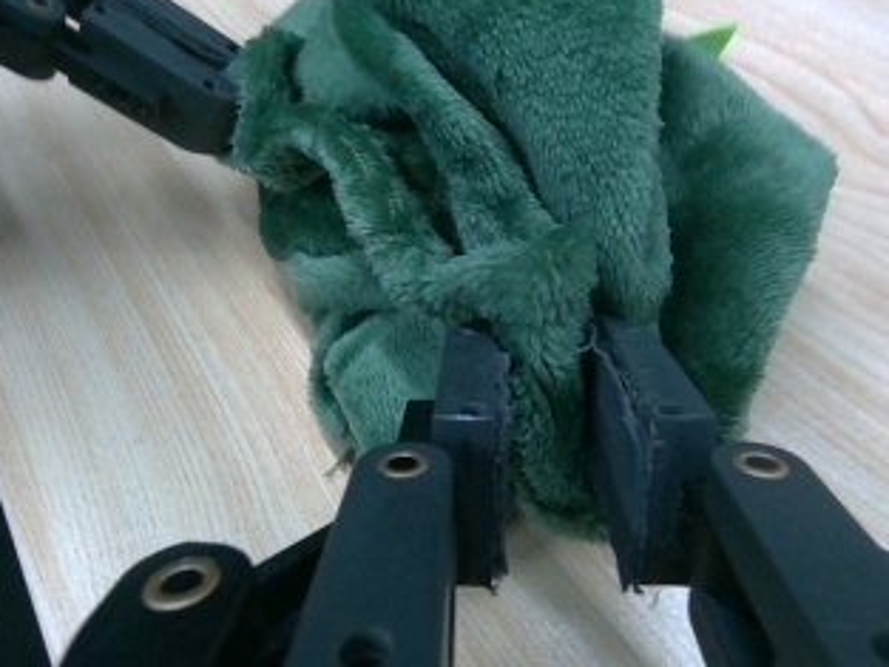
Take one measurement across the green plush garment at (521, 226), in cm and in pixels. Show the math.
True size ≈ 12.2 cm
Opposite edges: (240, 122), (780, 322)
Size in pixels = sqrt((780 - 240)^2 + (322 - 122)^2) = 576 px
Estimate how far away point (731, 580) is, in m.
0.063
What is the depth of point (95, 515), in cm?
15.4
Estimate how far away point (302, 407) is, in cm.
16.0
